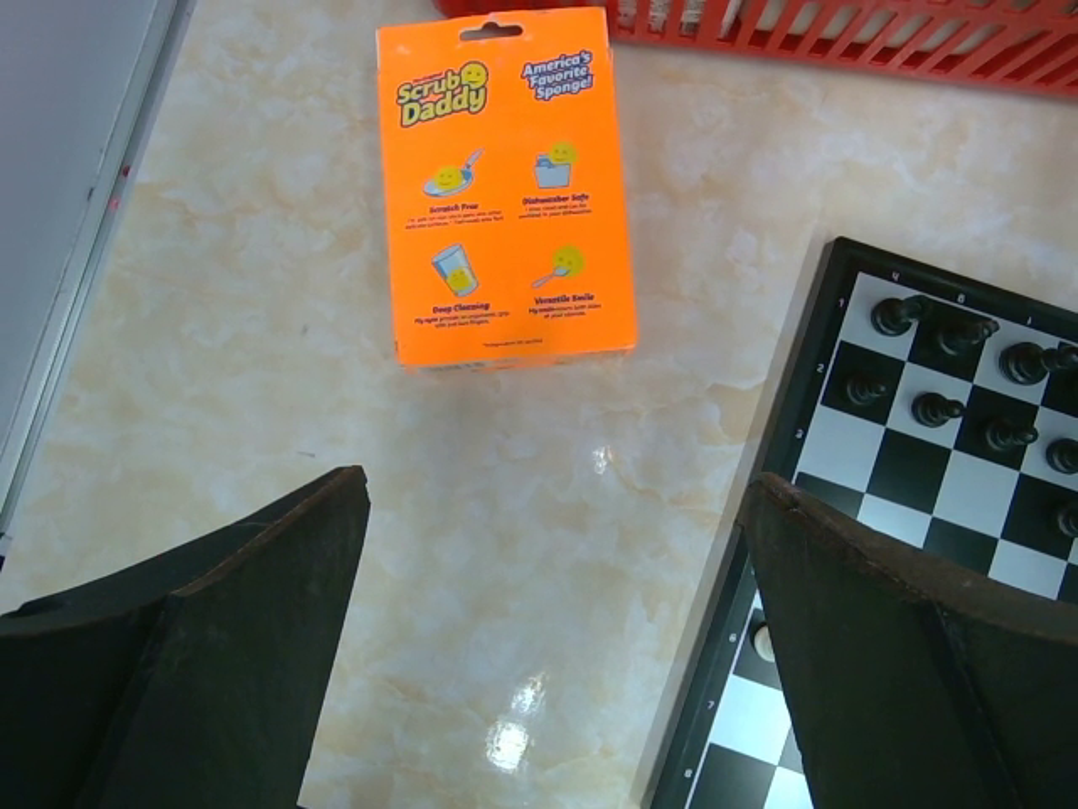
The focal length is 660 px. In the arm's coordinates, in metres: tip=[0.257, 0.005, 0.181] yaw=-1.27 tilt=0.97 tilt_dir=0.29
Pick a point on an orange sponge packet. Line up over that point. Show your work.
Orange sponge packet: pixel (511, 265)
Going straight down, the gripper lands at: (554, 480)
Gap right in the image ≈ -0.017 m
Gap up in the image ≈ 0.091 m
Image right, in the arm's axes = (cos(yaw), sin(yaw)) = (cos(-1.27), sin(-1.27)) = (0.296, -0.955)
Image up, in the arm's axes = (-sin(yaw), cos(yaw)) = (0.955, 0.296)
Move = gap right * image right + gap up * image up = -0.017 * (0.296, -0.955) + 0.091 * (0.955, 0.296) = (0.082, 0.043) m
New position = tip + move = (0.257, 0.005) + (0.082, 0.043) = (0.339, 0.048) m
Distance to move = sqrt(0.082^2 + 0.043^2) = 0.093 m
Lined up already (within 0.02 m)? 0.093 >= 0.02, so no
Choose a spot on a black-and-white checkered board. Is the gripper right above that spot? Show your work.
Black-and-white checkered board: pixel (971, 504)
Going straight down, the gripper lands at: (554, 480)
Gap right in the image ≈ 0.188 m
Gap up in the image ≈ -0.011 m
Image right, in the arm's axes = (cos(yaw), sin(yaw)) = (cos(-1.27), sin(-1.27)) = (0.296, -0.955)
Image up, in the arm's axes = (-sin(yaw), cos(yaw)) = (0.955, 0.296)
Move = gap right * image right + gap up * image up = 0.188 * (0.296, -0.955) + (-0.011) * (0.955, 0.296) = (0.045, -0.183) m
New position = tip + move = (0.257, 0.005) + (0.045, -0.183) = (0.302, -0.178) m
Distance to move = sqrt(0.045^2 + (-0.183)^2) = 0.188 m
Lined up (within 0.02 m)? 0.188 >= 0.02, so no
